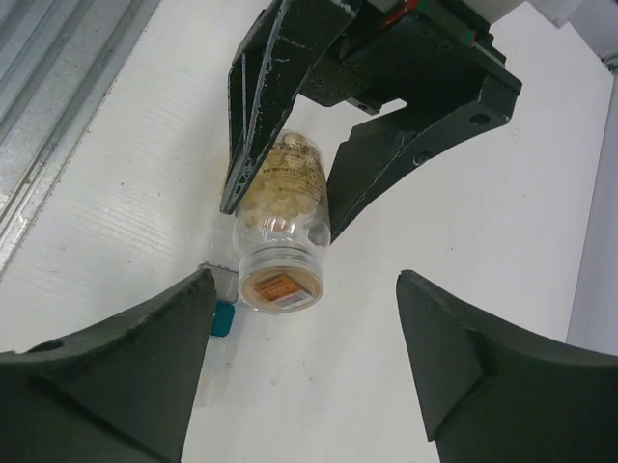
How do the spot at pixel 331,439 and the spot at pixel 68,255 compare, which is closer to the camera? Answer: The spot at pixel 68,255
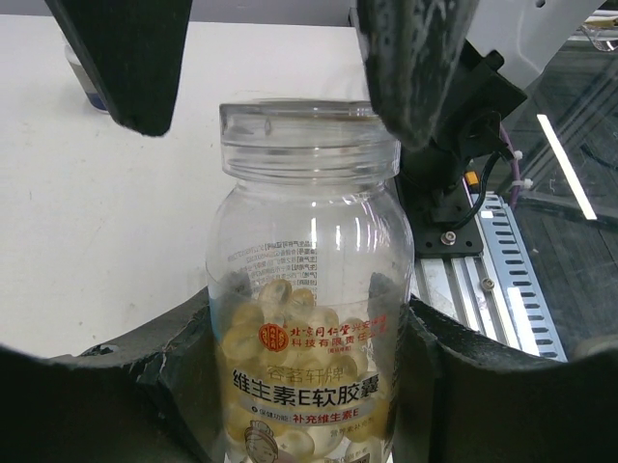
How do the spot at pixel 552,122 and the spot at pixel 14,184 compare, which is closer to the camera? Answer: The spot at pixel 14,184
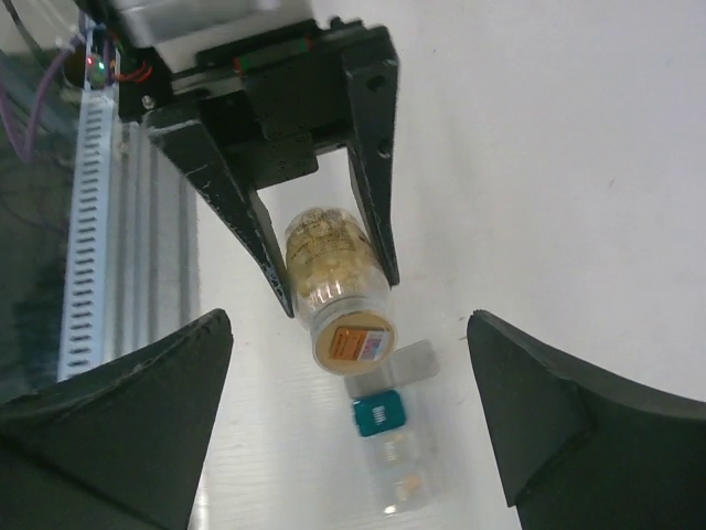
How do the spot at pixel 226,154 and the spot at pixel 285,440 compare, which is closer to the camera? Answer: The spot at pixel 226,154
